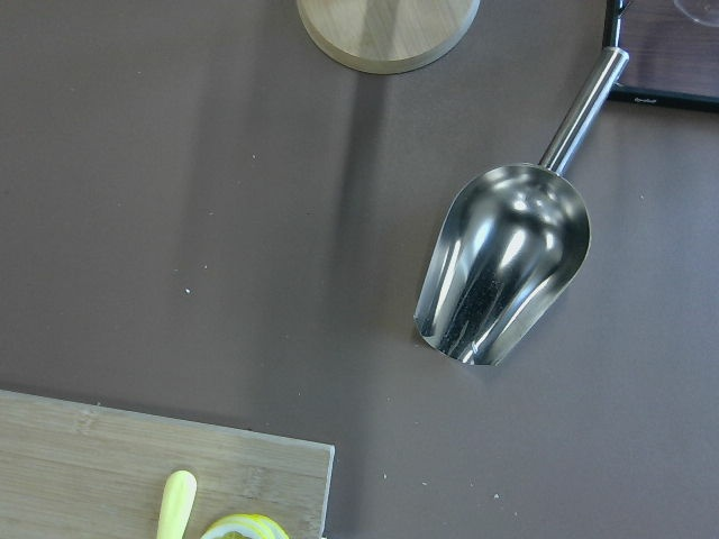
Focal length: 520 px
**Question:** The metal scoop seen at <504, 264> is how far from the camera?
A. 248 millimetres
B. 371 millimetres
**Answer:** B

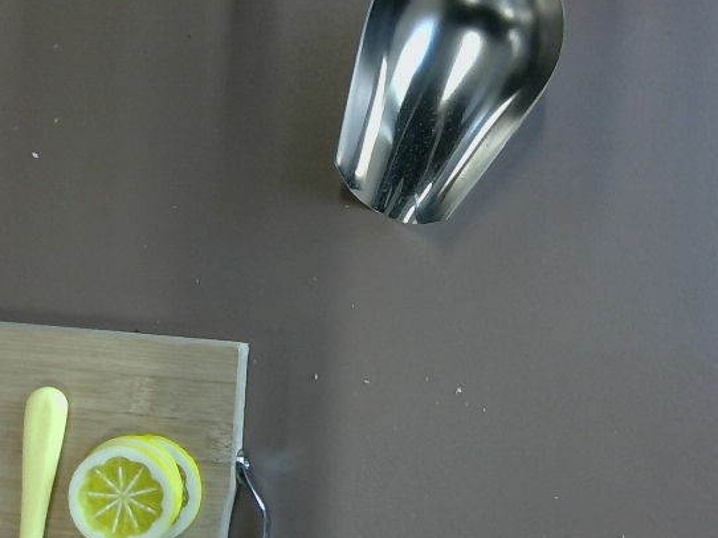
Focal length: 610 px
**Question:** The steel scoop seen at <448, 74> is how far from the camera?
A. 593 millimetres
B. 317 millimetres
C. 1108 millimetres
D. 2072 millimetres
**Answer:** B

